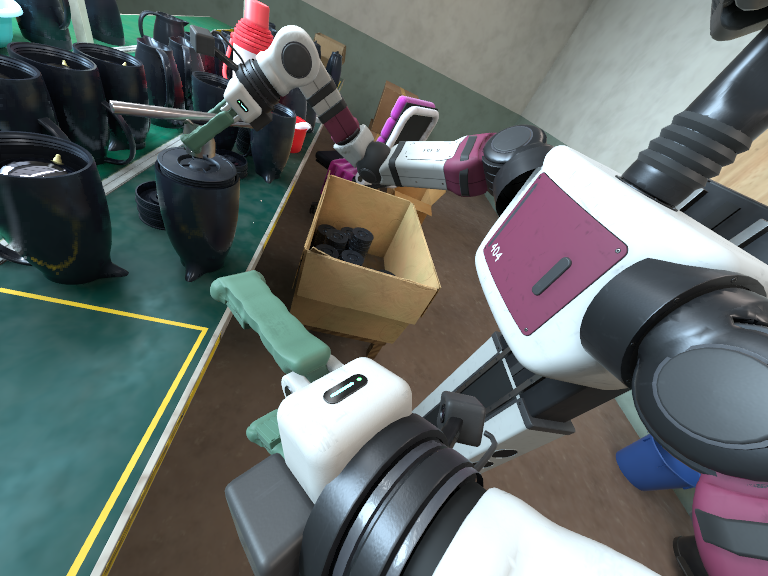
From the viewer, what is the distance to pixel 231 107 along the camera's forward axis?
433 millimetres

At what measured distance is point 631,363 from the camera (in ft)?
0.755

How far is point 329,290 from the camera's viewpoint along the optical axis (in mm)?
1080

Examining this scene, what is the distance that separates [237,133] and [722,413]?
4.066 ft

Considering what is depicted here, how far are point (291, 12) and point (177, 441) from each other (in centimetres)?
451.9

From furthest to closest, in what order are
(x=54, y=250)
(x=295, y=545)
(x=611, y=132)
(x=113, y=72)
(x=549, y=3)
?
1. (x=549, y=3)
2. (x=611, y=132)
3. (x=113, y=72)
4. (x=54, y=250)
5. (x=295, y=545)

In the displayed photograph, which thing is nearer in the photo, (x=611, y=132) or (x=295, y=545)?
(x=295, y=545)

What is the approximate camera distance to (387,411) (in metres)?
0.104

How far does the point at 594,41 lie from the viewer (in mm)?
3188

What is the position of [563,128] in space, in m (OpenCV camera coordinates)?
(2.093, -1.860, 3.295)

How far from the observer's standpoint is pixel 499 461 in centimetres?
62.8

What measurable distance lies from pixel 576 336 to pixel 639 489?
210.7cm

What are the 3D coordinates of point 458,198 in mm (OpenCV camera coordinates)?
(1037, -1246, 3933)

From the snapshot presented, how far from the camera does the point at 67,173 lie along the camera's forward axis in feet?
1.404

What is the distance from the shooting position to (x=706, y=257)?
0.690 ft

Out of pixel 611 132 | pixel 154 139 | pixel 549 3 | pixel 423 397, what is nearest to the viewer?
pixel 154 139

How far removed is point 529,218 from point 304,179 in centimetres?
262.1

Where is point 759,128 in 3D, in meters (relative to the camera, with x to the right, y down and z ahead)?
(0.316, -0.134, 0.238)

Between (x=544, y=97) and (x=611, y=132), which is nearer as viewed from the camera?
(x=611, y=132)

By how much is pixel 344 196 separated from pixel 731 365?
1.548m

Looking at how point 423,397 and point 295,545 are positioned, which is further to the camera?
point 423,397

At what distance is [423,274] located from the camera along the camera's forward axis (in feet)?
4.174

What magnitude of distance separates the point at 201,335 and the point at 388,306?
71.1 cm
